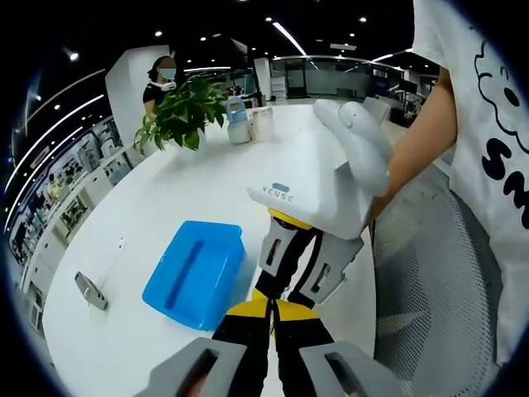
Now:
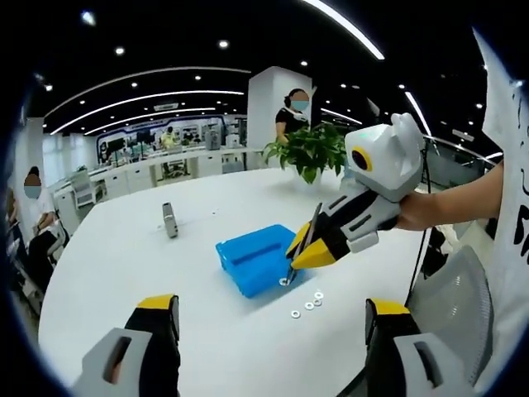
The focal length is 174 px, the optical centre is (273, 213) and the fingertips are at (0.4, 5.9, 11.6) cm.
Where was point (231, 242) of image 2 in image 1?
[154, 279]
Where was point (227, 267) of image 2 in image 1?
[168, 313]
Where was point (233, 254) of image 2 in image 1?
[164, 292]
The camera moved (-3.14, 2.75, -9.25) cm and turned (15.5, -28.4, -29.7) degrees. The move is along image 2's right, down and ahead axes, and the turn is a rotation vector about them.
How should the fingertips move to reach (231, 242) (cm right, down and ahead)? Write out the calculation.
Match in image 1: (154, 279)
Lens distortion: too large to triangulate
Depth ≈ 35.2 cm
Right of the camera ≈ -8.9 cm
Down from the camera ≈ 6.1 cm
From the fingertips = (right, down, depth) - fingertips = (-8.9, 6.1, 35.2) - (0.4, 5.9, 11.6) = (-9.3, 0.2, 23.6) cm
Between the fingers? no
